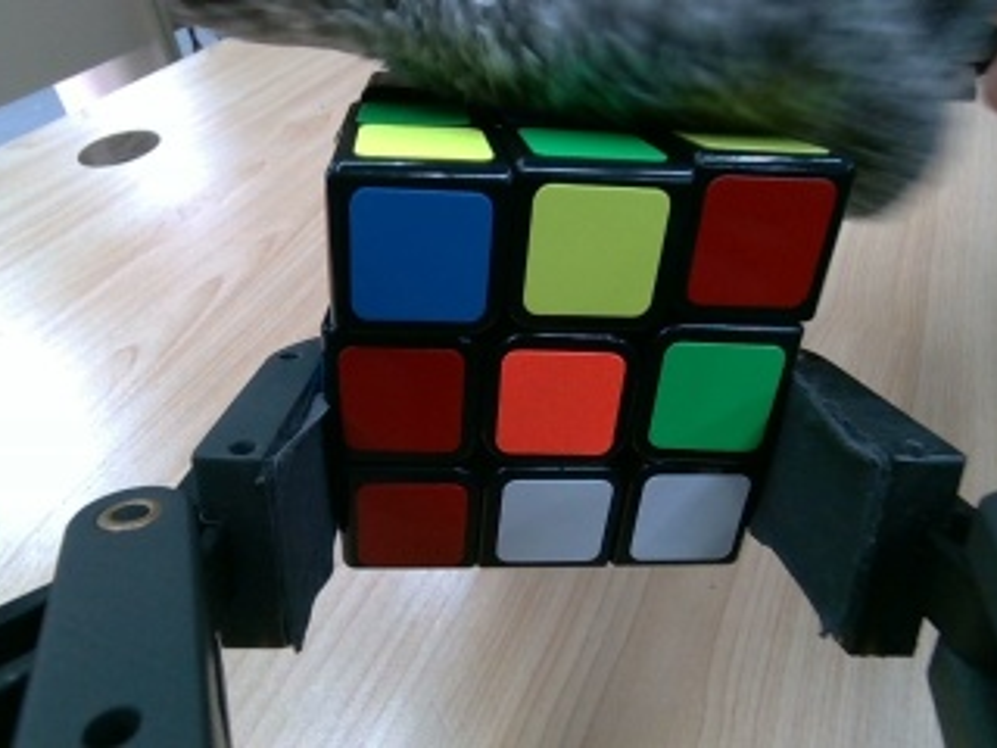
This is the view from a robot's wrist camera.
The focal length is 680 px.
the colourful puzzle cube width, estimated ... 0.059 m.
depth reading for the colourful puzzle cube ... 0.082 m.
